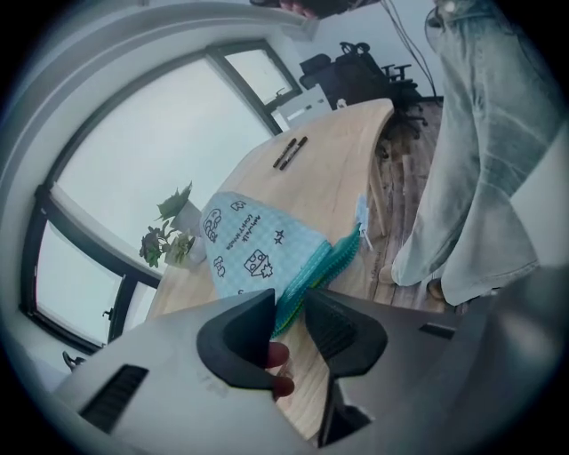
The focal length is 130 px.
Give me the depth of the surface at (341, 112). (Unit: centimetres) around 34.4 centimetres
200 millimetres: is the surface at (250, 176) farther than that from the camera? yes
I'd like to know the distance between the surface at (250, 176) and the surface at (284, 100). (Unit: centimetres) around 154.6 centimetres
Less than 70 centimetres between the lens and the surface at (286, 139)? yes
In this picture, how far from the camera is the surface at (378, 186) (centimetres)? around 49.3 centimetres
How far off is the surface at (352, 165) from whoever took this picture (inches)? around 7.2 inches
